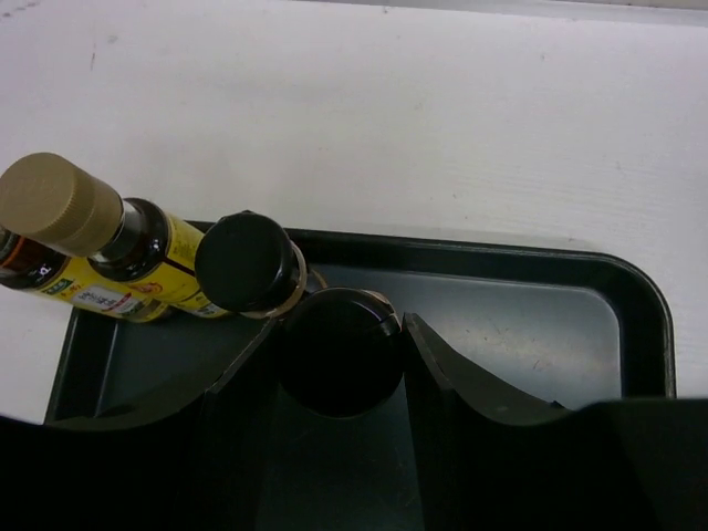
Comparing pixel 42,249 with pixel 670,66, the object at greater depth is pixel 670,66.
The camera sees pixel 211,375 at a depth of 3.7 inches.
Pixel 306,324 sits 5.4 inches from the camera.
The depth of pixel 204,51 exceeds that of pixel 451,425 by 10.0 inches.
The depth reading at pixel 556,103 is 11.4 inches.
